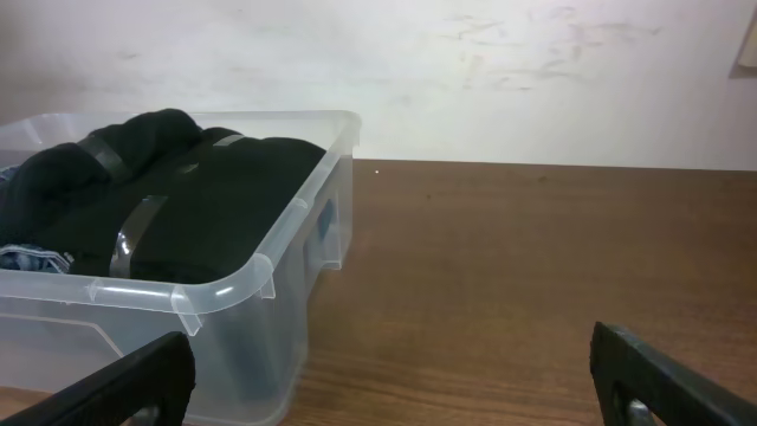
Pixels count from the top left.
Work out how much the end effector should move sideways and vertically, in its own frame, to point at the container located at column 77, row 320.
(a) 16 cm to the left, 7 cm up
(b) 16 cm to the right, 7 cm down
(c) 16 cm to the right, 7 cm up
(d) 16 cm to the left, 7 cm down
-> d
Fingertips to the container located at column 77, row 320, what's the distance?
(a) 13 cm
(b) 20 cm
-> b
